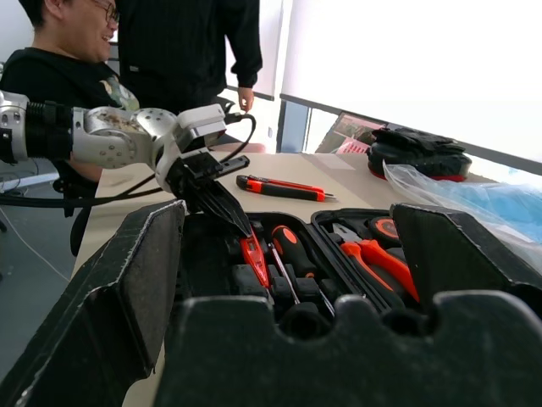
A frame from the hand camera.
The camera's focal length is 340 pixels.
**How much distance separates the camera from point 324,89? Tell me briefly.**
About 132.1 cm.

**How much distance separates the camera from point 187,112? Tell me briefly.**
About 30.2 cm.

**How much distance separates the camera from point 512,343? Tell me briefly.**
About 4.4 cm.

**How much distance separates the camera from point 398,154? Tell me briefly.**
About 61.3 cm.

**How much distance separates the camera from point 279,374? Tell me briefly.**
About 4.1 cm.

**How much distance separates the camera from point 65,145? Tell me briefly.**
About 33.2 cm.

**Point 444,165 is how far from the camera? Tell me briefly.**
64.4 cm from the camera.

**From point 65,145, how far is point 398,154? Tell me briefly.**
Roughly 52.4 cm in a straight line.

